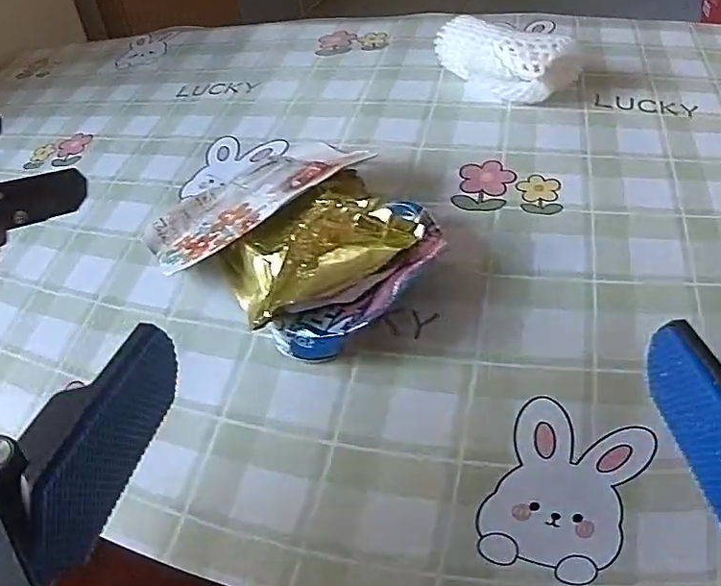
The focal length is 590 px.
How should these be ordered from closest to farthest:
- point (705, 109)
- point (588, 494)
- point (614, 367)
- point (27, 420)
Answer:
1. point (588, 494)
2. point (614, 367)
3. point (27, 420)
4. point (705, 109)

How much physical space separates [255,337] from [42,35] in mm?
774

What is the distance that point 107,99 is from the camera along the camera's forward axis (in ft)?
1.963

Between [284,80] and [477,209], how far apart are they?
0.878ft

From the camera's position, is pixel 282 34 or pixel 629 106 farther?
pixel 282 34

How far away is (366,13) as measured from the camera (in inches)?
64.77

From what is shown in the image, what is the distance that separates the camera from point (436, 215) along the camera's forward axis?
1.326 feet

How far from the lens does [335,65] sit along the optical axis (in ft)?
1.837

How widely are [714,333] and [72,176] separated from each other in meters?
0.344

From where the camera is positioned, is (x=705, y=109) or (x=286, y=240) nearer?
(x=286, y=240)

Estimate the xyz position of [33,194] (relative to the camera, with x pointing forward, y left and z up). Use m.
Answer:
(0.207, 0.131, 0.032)

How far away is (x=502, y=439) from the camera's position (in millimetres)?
294

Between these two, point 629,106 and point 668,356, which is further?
point 629,106

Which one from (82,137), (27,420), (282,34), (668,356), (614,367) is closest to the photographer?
(668,356)

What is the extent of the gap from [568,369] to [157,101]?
482 millimetres

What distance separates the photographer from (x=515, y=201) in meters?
0.399

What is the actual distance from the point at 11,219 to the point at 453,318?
0.798 ft

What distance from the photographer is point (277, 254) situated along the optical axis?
340 mm

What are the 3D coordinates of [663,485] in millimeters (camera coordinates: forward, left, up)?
(257, -145, -103)

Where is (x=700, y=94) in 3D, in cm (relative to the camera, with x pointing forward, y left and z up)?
(44.2, -30.3, 16.5)

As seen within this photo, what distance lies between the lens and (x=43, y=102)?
0.627m

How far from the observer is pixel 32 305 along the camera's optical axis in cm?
40.8

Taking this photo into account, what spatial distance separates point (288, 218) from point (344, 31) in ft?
1.101
